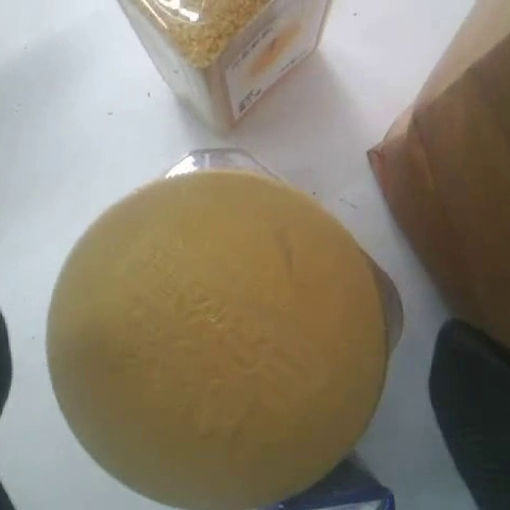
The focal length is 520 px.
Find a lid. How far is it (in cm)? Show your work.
Position in the image: (218, 330)
Edges: (96, 220), (338, 463)
Apparent size = √((338 − 96)² + (463 − 220)²) = 343 px
Real size ≈ 8.6 cm
Depth = focal length × real size / apparent size = 520 × 8.6 / 343 = 13.0 cm
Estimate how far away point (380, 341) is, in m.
0.130
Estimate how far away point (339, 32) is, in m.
0.300
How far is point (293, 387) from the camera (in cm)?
13.0
